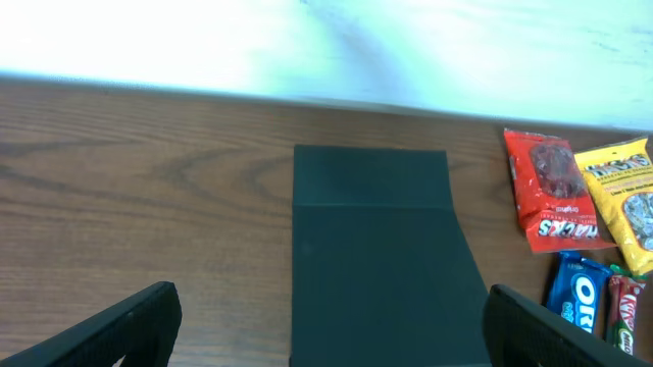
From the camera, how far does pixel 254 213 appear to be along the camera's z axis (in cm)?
38.2

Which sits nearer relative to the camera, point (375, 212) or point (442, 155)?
point (375, 212)

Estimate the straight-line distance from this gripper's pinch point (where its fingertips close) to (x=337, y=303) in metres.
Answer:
0.232

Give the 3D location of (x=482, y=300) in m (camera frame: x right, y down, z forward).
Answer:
(0.154, 0.117, 0.333)

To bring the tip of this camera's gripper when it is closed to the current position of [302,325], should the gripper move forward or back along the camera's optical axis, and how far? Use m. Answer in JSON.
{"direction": "forward", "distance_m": 0.198}

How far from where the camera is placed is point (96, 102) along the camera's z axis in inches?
15.61

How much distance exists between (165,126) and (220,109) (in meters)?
0.068

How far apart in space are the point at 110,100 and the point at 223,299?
0.277 metres

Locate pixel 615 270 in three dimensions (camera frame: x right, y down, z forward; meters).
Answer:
(0.354, 0.107, 0.405)

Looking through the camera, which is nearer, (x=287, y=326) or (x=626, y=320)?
(x=287, y=326)

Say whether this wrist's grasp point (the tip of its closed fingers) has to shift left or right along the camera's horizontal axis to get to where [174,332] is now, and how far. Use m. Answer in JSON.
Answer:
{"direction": "left", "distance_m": 0.044}

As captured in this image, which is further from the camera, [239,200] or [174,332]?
[239,200]

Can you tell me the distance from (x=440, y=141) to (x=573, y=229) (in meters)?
0.195

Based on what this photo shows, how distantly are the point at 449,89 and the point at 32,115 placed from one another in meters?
0.506

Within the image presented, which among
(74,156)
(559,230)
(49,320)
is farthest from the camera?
(559,230)

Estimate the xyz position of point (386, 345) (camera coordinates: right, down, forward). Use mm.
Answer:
(50, 142, 292)

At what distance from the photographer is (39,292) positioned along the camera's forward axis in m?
0.328

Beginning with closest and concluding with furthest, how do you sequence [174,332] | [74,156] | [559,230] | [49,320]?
[174,332] < [49,320] < [74,156] < [559,230]

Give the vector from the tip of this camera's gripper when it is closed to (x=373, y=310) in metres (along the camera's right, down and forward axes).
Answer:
(0.043, 0.085, 0.217)

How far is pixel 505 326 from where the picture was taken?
83 mm

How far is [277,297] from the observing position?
358 millimetres

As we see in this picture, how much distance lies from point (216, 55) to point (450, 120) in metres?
0.313

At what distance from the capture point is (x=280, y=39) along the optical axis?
1.162 feet

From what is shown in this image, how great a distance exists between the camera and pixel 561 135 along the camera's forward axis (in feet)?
1.586

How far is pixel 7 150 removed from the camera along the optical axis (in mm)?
365

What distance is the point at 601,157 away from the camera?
0.456 metres

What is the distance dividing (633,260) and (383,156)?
13.21 inches
